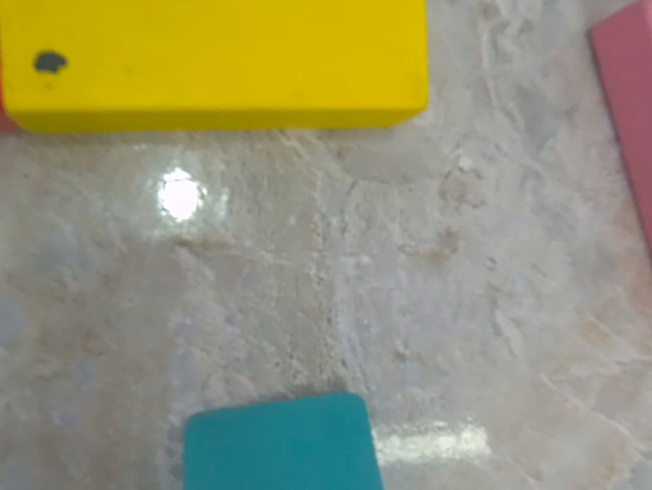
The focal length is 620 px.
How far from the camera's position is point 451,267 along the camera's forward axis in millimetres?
111

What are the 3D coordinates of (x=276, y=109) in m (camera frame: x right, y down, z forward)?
(-0.007, -0.018, 0.089)

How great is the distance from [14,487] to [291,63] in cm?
7.3

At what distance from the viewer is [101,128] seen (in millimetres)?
92

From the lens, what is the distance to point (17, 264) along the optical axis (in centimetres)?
9.3

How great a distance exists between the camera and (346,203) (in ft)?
0.349

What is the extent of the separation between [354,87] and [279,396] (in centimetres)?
4.8

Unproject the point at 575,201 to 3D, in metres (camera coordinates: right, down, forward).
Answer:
(0.046, -0.007, 0.118)

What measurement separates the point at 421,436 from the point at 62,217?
69 millimetres

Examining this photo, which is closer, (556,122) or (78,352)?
(78,352)

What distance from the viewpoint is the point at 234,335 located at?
0.332 feet

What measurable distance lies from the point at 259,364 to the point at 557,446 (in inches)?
2.30

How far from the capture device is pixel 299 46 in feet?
0.295

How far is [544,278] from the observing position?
4.56 inches

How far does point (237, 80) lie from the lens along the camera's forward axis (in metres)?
0.087

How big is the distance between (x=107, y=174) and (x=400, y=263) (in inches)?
2.00

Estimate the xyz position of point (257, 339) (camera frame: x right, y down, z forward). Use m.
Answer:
(-0.012, 0.015, 0.102)

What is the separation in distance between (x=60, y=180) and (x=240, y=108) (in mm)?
31

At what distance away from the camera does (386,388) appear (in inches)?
4.23
